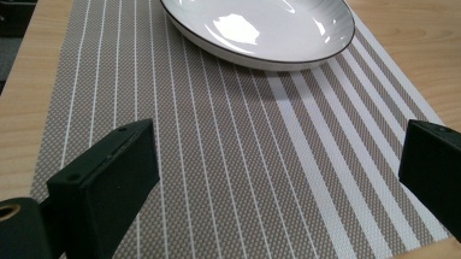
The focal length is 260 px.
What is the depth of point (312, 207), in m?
0.158
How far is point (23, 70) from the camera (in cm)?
17.4
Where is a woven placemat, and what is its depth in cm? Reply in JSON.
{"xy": [278, 188], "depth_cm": 16.1}
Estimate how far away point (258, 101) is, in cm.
20.0
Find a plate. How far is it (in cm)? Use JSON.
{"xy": [269, 18], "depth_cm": 27.2}
